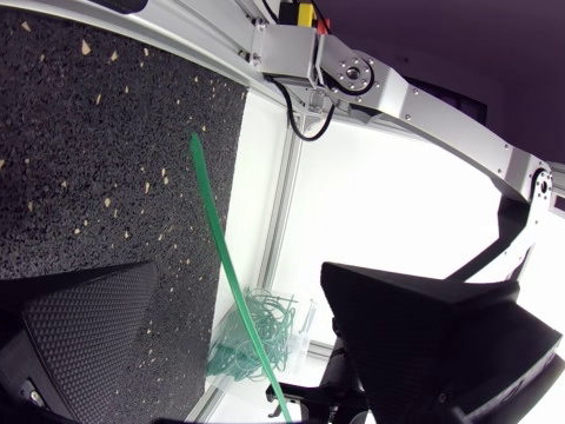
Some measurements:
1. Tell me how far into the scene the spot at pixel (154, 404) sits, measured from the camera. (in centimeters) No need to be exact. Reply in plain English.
Relative to the camera, the spot at pixel (154, 404) sits at a depth of 25 centimeters.
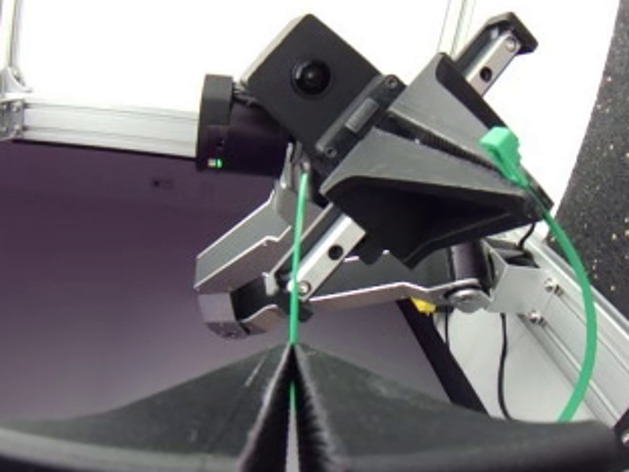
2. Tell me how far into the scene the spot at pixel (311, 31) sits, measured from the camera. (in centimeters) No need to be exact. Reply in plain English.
Relative to the camera, the spot at pixel (311, 31) sits at a depth of 18 centimeters.
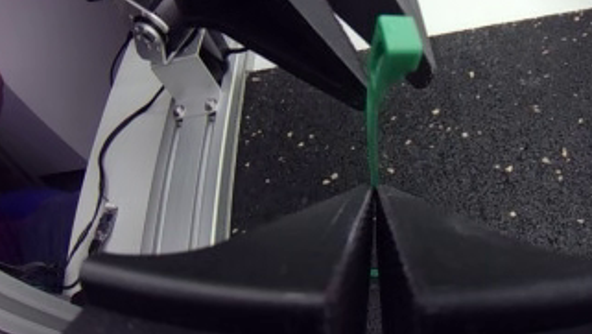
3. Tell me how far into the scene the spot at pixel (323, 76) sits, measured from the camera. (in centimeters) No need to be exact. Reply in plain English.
Relative to the camera, the spot at pixel (323, 76) sits at a depth of 13 centimeters.
